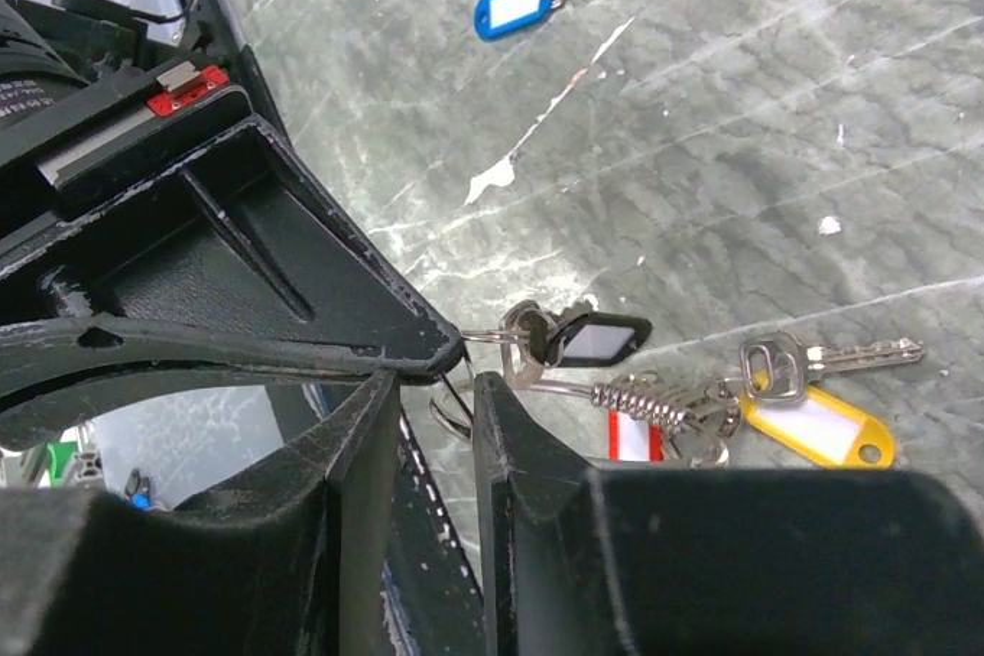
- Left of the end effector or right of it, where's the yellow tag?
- right
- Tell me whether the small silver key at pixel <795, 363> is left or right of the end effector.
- right
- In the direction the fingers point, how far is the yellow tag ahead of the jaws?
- 0.017 meters
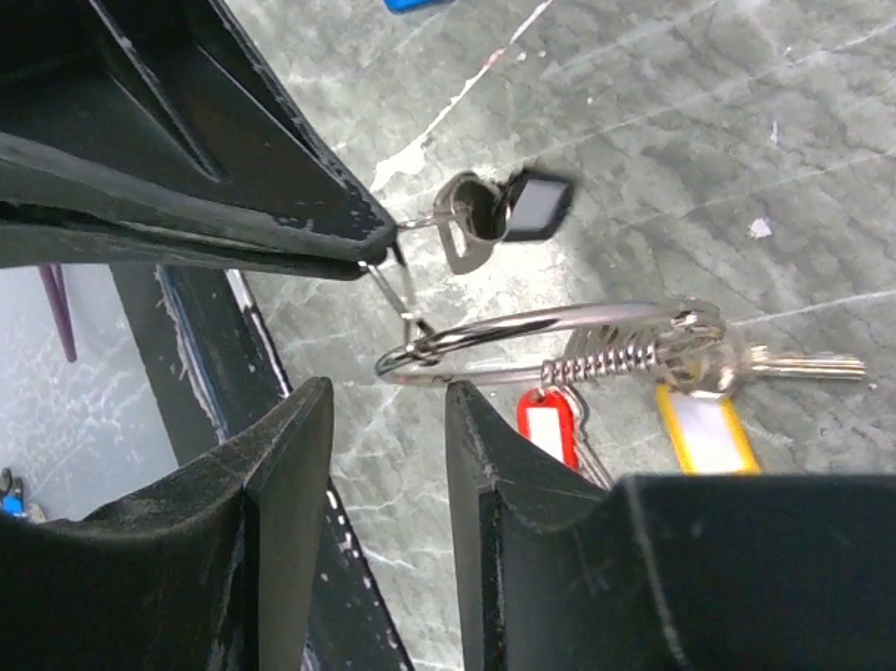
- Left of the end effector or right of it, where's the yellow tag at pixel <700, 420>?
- right
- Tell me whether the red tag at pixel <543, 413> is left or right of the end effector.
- right
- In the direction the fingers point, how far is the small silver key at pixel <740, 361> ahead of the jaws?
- 0.038 meters
